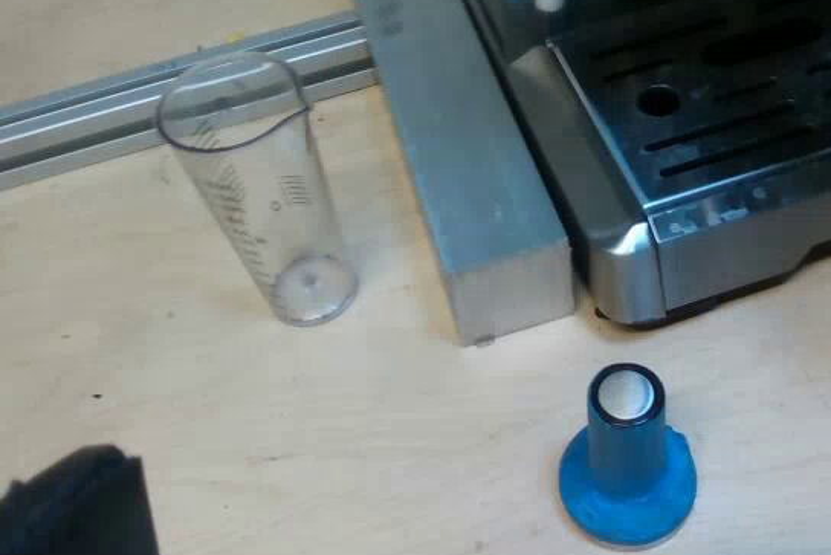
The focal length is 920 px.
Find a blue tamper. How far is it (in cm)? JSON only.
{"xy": [627, 464], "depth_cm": 30.7}
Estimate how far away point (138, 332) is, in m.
0.420
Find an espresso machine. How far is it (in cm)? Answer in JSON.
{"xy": [642, 233], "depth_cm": 35.3}
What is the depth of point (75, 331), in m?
0.425
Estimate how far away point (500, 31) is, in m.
0.425
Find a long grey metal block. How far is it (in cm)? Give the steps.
Position in the image: (457, 164)
Opposite edges: (396, 126), (501, 94)
Span in pixels = √((501 - 396)² + (126 - 94)²) = 110 px
Actual span ≈ 4.9 cm
Distance = focal length × actual span / span in pixels = 920 × 4.9 / 110 = 41.0 cm
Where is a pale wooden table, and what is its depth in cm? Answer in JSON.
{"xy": [381, 441], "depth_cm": 37.2}
